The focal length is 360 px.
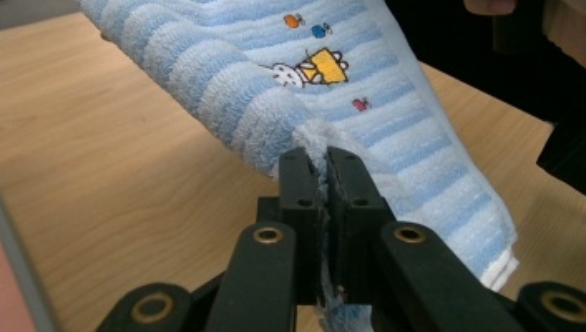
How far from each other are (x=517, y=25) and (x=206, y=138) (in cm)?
23.8

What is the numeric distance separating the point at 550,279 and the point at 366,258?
9.44 inches

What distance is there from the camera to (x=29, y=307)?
0.397 ft

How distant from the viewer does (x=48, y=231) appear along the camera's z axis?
0.239 meters

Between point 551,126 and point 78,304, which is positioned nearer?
point 78,304

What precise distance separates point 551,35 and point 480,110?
18.3 cm

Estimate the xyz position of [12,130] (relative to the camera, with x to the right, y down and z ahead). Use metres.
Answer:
(-0.244, -0.031, 0.300)

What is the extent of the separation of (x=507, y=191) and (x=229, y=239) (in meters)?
0.232

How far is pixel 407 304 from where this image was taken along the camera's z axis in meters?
0.061

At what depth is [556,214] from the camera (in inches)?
11.58

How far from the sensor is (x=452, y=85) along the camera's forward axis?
414 mm

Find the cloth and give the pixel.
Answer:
[317, 136]

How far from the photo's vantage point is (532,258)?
10.35 inches

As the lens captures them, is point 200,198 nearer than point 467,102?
Yes

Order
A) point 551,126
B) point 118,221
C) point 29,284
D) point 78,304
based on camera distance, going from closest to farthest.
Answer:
1. point 29,284
2. point 78,304
3. point 118,221
4. point 551,126

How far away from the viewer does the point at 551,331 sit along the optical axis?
53 mm

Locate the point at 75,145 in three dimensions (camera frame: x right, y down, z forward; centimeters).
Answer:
(-18.4, -1.8, 29.5)

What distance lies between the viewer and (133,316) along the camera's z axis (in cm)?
5.4
